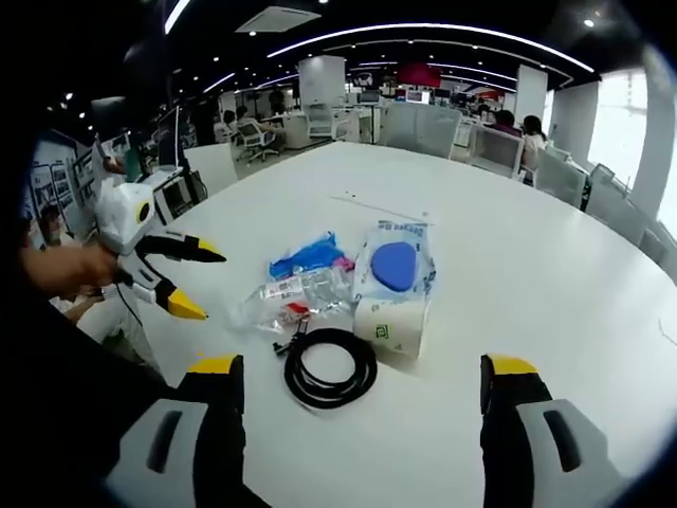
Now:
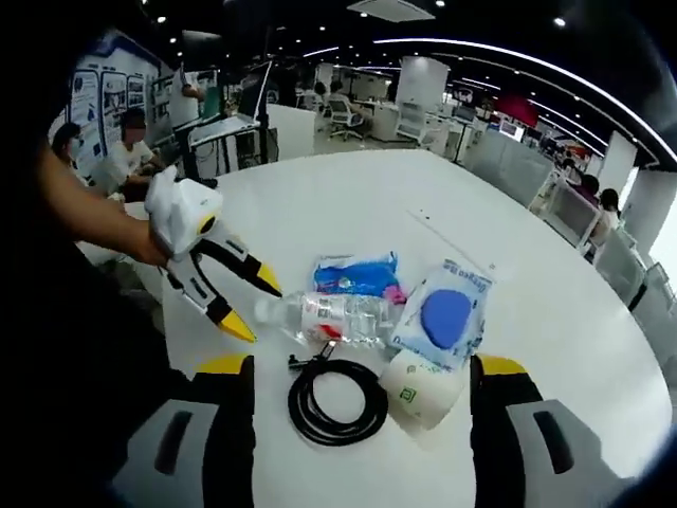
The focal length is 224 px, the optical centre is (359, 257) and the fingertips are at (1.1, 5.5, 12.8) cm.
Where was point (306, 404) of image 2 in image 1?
[302, 379]
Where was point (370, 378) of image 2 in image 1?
[348, 336]
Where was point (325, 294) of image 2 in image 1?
[282, 280]
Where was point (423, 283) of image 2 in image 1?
[365, 245]
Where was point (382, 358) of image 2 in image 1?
[351, 316]
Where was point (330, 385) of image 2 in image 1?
[317, 356]
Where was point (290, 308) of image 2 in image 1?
[257, 302]
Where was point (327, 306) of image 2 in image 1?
[287, 288]
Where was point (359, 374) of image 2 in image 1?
[338, 337]
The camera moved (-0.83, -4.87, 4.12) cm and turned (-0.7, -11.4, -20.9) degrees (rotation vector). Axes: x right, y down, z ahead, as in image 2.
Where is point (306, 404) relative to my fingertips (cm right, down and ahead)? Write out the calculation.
In image 1: (302, 379)
Lens distortion: too large to triangulate
Depth ~ 21.2 cm
Right of the camera ~ -6.1 cm
Down from the camera ~ 16.9 cm
Offset = (right, down, depth) - fingertips = (-6.1, 16.9, 21.2) - (1.1, 5.5, 12.8) = (-7.2, 11.4, 8.4) cm
If I closed now, would that point be between the fingertips? no
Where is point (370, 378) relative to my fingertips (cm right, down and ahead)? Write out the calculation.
In image 1: (348, 336)
Lens distortion: too large to triangulate
Depth ~ 24.8 cm
Right of the camera ~ 1.4 cm
Down from the camera ~ 14.9 cm
Offset = (right, down, depth) - fingertips = (1.4, 14.9, 24.8) - (1.1, 5.5, 12.8) = (0.3, 9.4, 12.0) cm
If I closed now, would that point be between the fingertips? no
